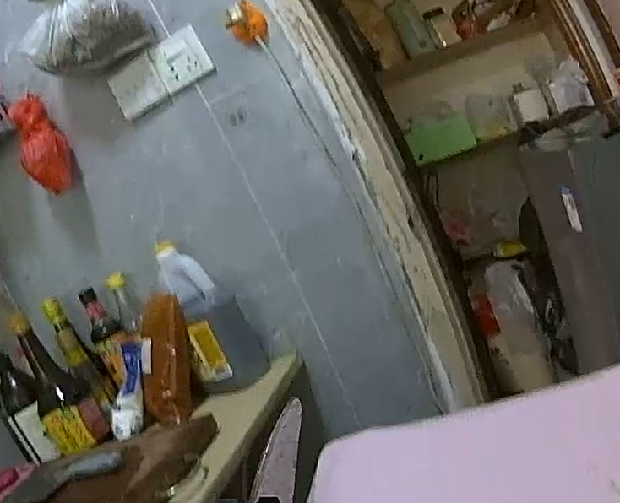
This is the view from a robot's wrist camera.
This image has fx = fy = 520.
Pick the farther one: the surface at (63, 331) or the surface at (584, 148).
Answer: The surface at (584, 148)
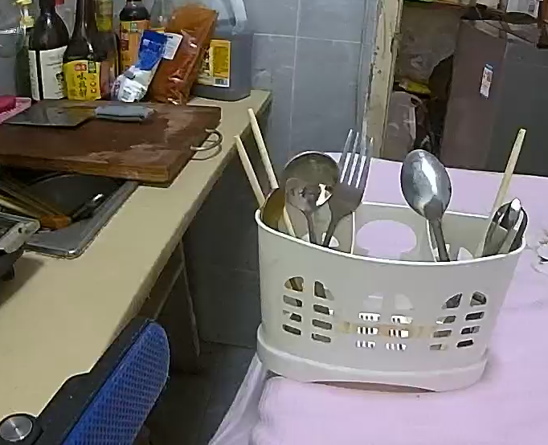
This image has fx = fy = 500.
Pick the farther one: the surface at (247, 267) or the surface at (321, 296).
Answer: The surface at (247, 267)
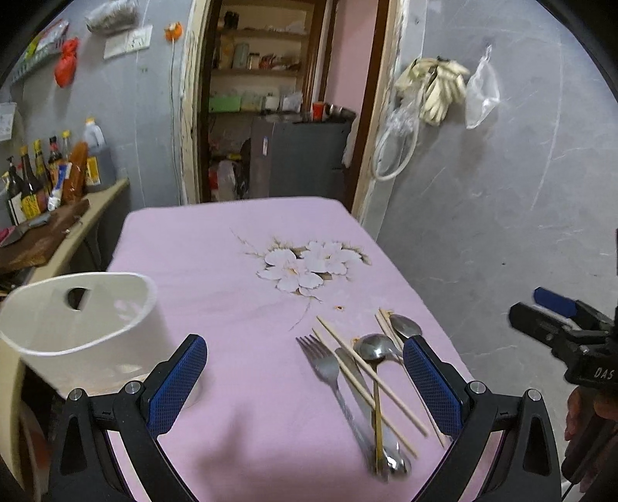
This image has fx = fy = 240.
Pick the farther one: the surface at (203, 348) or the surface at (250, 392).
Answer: The surface at (250, 392)
